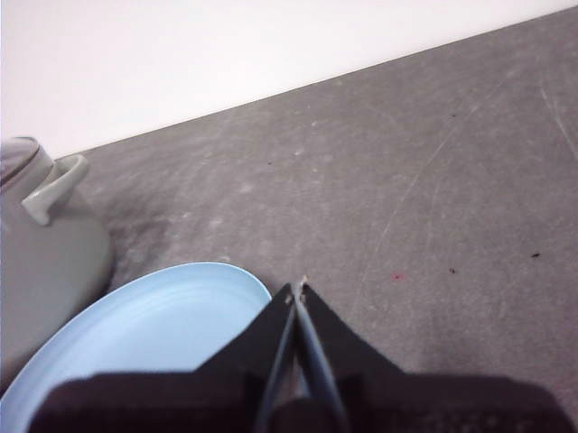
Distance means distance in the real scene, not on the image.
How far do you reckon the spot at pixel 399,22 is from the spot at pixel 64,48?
About 58.5 cm
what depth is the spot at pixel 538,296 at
About 24.2 cm
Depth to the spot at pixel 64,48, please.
About 73.0 cm
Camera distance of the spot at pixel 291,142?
About 54.6 cm
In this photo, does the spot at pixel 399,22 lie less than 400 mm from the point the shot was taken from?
No
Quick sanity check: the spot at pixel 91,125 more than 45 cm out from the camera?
Yes
